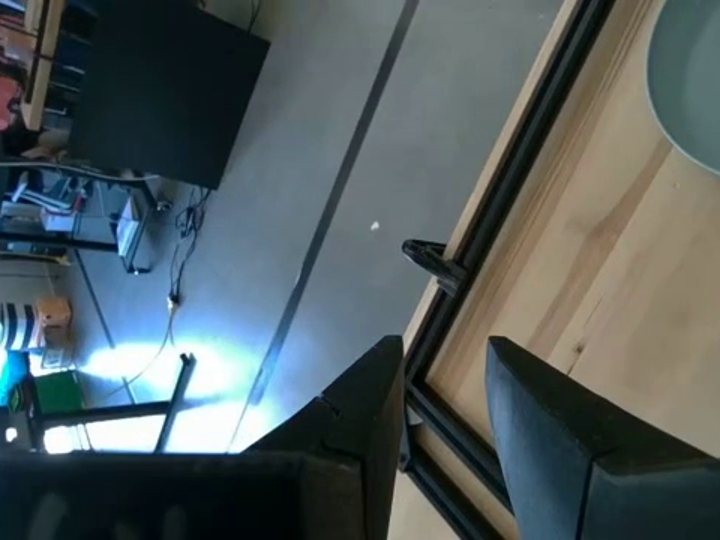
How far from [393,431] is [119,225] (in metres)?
4.030

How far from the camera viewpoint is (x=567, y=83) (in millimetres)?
379

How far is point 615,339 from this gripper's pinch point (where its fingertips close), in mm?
287

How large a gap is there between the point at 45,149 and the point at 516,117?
3350mm

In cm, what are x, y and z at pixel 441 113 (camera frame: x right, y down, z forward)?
(27.9, -53.1, 163.0)

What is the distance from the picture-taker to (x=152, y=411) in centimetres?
308.9

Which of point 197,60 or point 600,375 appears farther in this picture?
point 197,60

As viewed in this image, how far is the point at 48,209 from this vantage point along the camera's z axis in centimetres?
370.4

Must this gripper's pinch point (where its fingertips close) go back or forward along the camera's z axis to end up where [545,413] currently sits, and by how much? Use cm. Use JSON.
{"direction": "back", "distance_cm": 3.7}

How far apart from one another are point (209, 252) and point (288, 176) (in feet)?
2.831

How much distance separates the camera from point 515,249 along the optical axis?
1.340ft

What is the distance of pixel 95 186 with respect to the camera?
3.956m

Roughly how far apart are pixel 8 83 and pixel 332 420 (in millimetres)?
3473

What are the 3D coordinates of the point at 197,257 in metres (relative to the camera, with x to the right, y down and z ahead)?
(-0.970, -0.076, 3.027)

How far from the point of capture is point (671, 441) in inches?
2.33

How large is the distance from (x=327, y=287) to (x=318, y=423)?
6.518 ft

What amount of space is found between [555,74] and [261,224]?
2201mm

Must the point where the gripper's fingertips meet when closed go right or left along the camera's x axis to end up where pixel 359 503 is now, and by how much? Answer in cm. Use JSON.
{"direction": "left", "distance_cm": 2.1}

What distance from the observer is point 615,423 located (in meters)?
0.064

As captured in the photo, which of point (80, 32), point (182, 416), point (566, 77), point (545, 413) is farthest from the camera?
point (182, 416)

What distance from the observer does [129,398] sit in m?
3.765

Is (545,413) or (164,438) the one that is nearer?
(545,413)

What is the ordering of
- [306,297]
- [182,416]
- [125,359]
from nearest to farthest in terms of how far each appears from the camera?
[306,297], [182,416], [125,359]

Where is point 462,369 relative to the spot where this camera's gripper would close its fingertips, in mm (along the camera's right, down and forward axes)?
(74, 72, 332)

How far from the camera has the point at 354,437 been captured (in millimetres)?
62

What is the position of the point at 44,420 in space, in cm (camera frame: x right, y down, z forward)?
(-143.3, 69.0, 234.0)

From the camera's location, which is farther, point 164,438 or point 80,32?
point 164,438
